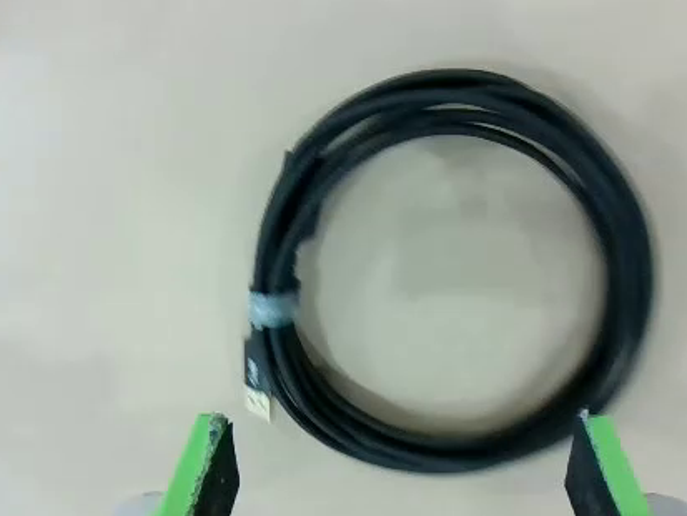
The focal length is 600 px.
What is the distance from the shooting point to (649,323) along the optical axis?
8.12 inches

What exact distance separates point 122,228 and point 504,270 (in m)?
0.16

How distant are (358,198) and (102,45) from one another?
0.13m

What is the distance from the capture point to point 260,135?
22.7 centimetres

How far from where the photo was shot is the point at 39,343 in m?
0.27

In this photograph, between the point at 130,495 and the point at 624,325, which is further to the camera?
the point at 130,495

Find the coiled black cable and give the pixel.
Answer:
[456,267]

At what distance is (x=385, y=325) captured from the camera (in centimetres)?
23.0

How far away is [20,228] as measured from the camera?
10.27 inches

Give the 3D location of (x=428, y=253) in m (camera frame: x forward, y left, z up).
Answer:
(0.221, -0.031, 0.002)

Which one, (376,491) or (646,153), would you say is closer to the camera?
(646,153)

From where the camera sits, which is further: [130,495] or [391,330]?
[130,495]

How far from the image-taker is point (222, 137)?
23.0cm

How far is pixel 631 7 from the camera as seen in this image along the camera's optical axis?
18.7 cm

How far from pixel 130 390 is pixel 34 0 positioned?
7.43 inches

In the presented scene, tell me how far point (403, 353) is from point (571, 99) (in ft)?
0.38

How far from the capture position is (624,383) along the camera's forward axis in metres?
0.21

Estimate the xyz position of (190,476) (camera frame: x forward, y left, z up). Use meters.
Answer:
(0.115, 0.032, -0.045)
